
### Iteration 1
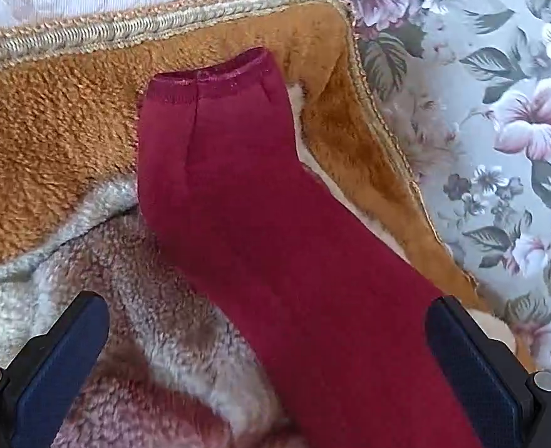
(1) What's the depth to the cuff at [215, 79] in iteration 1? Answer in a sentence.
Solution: Looking through the camera, the cuff at [215, 79] in iteration 1 is about 142 millimetres away.

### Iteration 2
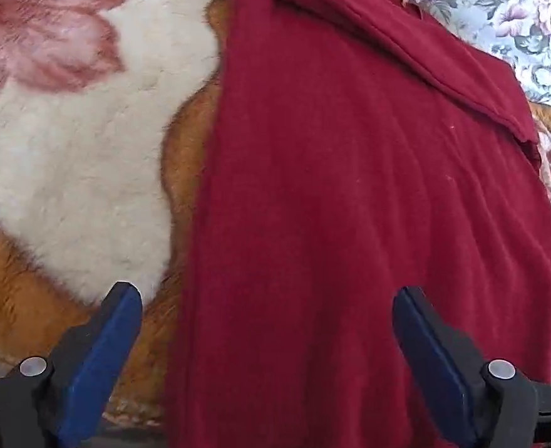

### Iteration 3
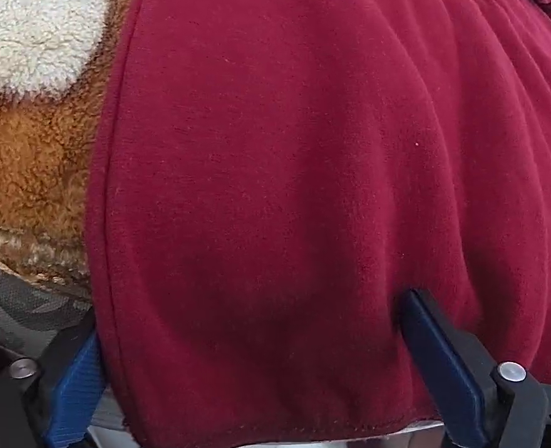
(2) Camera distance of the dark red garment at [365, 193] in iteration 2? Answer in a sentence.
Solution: Looking through the camera, the dark red garment at [365, 193] in iteration 2 is about 209 millimetres away.
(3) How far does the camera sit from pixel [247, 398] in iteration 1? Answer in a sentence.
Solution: Pixel [247, 398] in iteration 1 sits 131 millimetres from the camera.
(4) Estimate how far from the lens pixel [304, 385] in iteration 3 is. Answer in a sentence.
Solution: Pixel [304, 385] in iteration 3 is at a depth of 105 millimetres.
